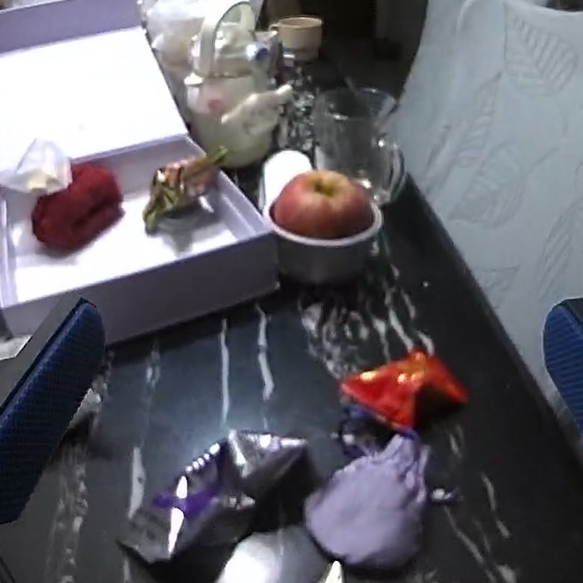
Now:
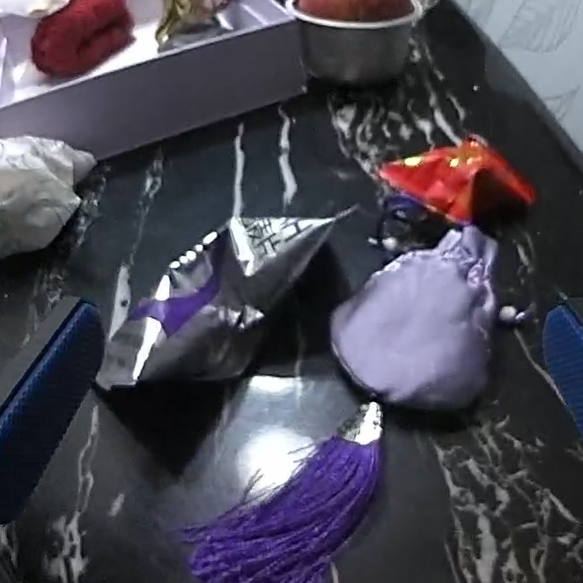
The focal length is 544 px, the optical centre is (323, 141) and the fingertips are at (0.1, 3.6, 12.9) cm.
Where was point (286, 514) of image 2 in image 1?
out of view
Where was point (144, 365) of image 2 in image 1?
[174, 545]
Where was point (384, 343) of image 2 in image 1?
[343, 524]
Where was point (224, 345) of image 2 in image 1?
[226, 521]
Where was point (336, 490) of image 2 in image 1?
out of view
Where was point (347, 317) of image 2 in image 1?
[316, 503]
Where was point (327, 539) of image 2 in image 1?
out of view
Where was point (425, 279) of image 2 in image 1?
[374, 481]
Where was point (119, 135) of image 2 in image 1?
[120, 325]
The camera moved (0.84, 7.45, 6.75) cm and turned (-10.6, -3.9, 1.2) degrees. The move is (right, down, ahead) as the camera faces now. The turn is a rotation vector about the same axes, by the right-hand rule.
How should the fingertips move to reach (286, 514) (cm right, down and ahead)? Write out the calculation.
Same point in image 1: out of view, so can't triangulate
Depth by eye ≈ 15.0 cm
Right of the camera ≈ -1.2 cm
Down from the camera ≈ 12.4 cm
Offset = (right, down, depth) − fingertips = (-1.2, 12.4, 15.0) − (0.1, 3.6, 12.9) = (-1.3, 8.8, 2.1) cm
Between the fingers? no
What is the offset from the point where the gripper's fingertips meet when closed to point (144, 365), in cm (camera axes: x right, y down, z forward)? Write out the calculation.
Same point in image 1: (174, 545)
Lens distortion: too large to triangulate
Depth by eye ≈ 16.4 cm
Right of the camera ≈ -6.0 cm
Down from the camera ≈ 7.5 cm
Offset = (right, down, depth) − fingertips = (-6.0, 7.5, 16.4) − (0.1, 3.6, 12.9) = (-6.1, 3.9, 3.5) cm
Between the fingers? no
